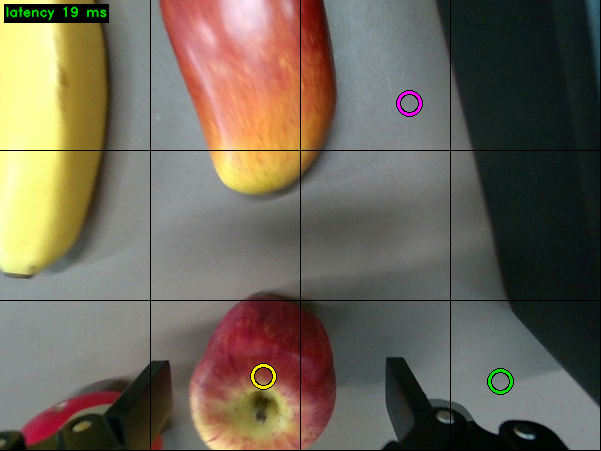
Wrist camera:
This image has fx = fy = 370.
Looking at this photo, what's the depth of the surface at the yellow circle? 15.2 centimetres
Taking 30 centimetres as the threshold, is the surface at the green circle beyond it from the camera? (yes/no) no
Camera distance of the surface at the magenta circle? 17.8 centimetres
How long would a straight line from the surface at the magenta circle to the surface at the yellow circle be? 14.4 centimetres
